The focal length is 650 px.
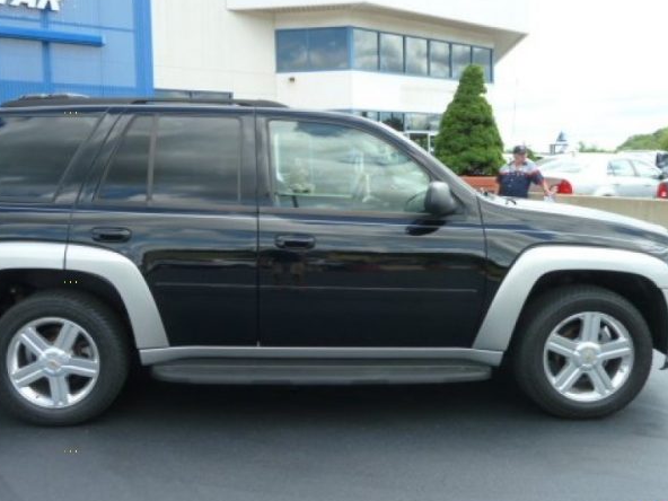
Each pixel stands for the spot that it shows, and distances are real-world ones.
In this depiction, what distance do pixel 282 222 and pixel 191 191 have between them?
60cm

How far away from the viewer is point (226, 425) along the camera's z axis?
3.95 meters

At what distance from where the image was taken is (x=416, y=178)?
3.98m

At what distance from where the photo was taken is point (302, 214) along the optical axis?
382cm

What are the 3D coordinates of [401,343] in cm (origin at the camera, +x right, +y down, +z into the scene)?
(39, 55, 391)

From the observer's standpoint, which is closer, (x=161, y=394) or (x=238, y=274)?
(x=238, y=274)

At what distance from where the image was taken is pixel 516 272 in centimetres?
387

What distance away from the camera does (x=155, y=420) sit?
399 cm

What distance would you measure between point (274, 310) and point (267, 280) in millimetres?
186

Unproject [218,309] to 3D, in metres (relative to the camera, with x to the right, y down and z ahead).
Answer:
(-0.67, 0.34, 3.76)

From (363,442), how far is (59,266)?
202 centimetres

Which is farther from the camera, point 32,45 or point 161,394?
point 32,45

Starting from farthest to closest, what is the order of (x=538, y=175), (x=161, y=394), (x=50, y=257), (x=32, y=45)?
(x=32, y=45) → (x=538, y=175) → (x=161, y=394) → (x=50, y=257)

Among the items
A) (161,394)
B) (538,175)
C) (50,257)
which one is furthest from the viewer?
(538,175)

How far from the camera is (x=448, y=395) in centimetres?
454

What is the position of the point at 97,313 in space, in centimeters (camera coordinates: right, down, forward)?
(-139, 37, 376)

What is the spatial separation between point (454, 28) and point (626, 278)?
24259 millimetres

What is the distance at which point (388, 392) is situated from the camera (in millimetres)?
4571

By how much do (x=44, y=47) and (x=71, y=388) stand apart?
11.4m

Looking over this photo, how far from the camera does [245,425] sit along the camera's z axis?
3954 millimetres

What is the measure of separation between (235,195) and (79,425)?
5.47 feet

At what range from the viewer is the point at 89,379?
3.83 m
